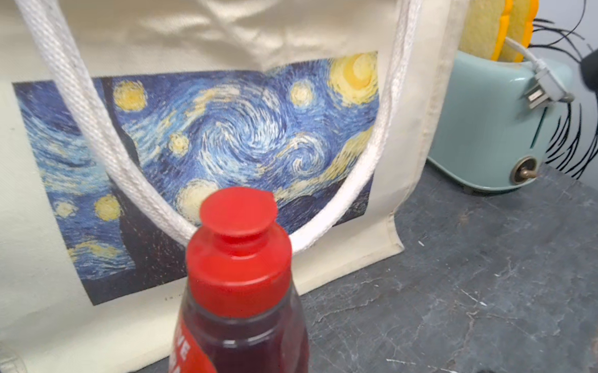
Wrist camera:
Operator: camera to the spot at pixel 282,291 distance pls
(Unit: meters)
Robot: 0.094 m
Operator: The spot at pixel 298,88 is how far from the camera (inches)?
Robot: 9.6 in
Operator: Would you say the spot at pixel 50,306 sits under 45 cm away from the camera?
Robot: Yep
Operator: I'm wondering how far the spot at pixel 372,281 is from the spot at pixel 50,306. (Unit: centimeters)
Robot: 26.5 cm
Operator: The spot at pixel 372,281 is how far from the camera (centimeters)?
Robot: 34.8 cm
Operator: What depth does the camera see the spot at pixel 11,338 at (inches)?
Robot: 8.8 in
